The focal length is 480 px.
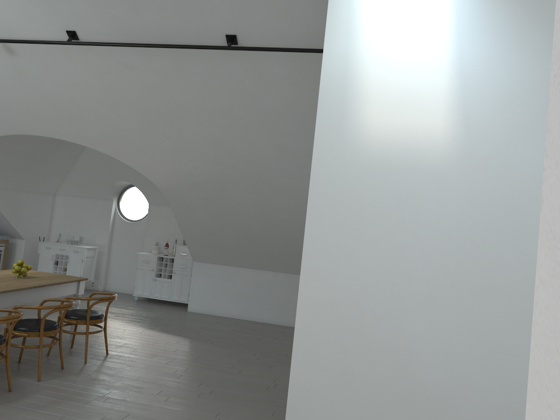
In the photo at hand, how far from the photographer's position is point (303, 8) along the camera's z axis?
15.4 ft

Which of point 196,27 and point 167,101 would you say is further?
point 167,101

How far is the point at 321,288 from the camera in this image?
3.33 meters

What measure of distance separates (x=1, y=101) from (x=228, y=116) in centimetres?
325

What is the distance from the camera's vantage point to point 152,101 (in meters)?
6.03

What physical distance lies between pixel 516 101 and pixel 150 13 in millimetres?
3707

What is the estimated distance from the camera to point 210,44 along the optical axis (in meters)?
5.22

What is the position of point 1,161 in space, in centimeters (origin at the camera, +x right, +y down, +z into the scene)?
(-477, -59, 830)

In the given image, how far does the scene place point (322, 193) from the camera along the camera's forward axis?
3380 mm

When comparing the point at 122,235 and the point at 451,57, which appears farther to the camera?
the point at 122,235

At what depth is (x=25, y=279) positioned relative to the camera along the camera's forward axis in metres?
5.61

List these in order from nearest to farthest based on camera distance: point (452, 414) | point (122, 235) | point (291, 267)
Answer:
point (452, 414)
point (291, 267)
point (122, 235)

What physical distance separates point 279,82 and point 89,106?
2.64 m

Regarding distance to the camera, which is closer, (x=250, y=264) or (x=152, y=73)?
(x=152, y=73)

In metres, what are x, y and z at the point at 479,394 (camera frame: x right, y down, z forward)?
(1.27, 1.26, 3.08)

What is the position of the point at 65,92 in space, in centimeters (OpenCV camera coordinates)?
(-276, -132, 623)

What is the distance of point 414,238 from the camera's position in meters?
3.23

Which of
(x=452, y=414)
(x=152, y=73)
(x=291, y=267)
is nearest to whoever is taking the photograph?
(x=452, y=414)

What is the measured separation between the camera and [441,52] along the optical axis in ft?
10.8

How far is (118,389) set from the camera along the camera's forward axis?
467cm

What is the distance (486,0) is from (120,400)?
14.5 feet

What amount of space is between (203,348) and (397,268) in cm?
401

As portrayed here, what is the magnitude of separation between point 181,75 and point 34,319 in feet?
10.1
